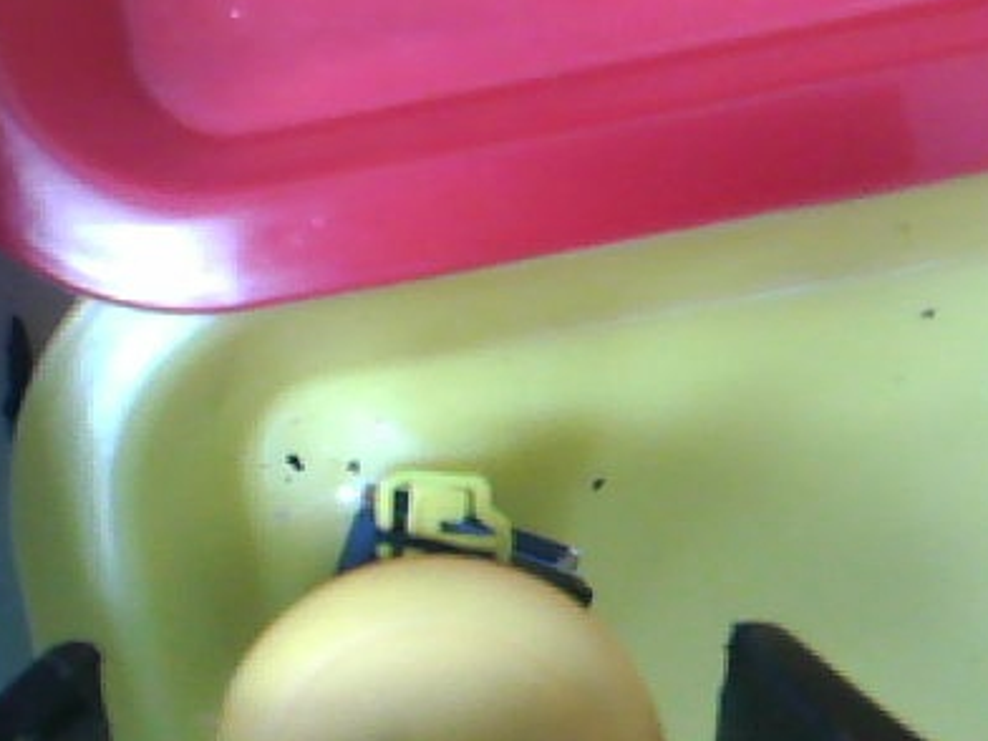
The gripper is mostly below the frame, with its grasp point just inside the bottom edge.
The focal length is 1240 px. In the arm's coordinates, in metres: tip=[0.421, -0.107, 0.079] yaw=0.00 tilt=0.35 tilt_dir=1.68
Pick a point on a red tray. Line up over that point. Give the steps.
Red tray: pixel (223, 61)
Going straight down, the gripper lands at: (440, 732)
Offset right in the picture ≈ -0.029 m
Offset up in the picture ≈ 0.077 m
Picture right, in the arm's axes = (cos(yaw), sin(yaw)) = (cos(0.00), sin(0.00)) = (1.000, 0.000)
Picture up, in the arm's axes = (-sin(yaw), cos(yaw)) = (0.000, 1.000)
Move = offset right · picture right + offset up · picture up = -0.029 · (1.000, 0.000) + 0.077 · (0.000, 1.000) = (-0.029, 0.077) m
Goal = tip + move = (0.421, -0.107) + (-0.029, 0.077) = (0.392, -0.030) m
Distance to move = √((-0.029)² + 0.077²) = 0.082 m
Lined up before the move (within 0.02 m)? 0.082 ≥ 0.02, so no
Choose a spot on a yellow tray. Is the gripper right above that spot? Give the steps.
Yellow tray: pixel (911, 427)
Going straight down, the gripper lands at: (440, 732)
Offset right in the picture ≈ 0.065 m
Offset up in the picture ≈ 0.026 m
Picture right, in the arm's axes = (cos(yaw), sin(yaw)) = (cos(0.00), sin(0.00)) = (1.000, 0.000)
Picture up, in the arm's axes = (-sin(yaw), cos(yaw)) = (0.000, 1.000)
Move = offset right · picture right + offset up · picture up = 0.065 · (1.000, 0.000) + 0.026 · (0.000, 1.000) = (0.065, 0.026) m
Goal = tip + move = (0.421, -0.107) + (0.065, 0.026) = (0.486, -0.081) m
Distance to move = √(0.065² + 0.026²) = 0.070 m
Lined up (within 0.02 m)? 0.070 ≥ 0.02, so no
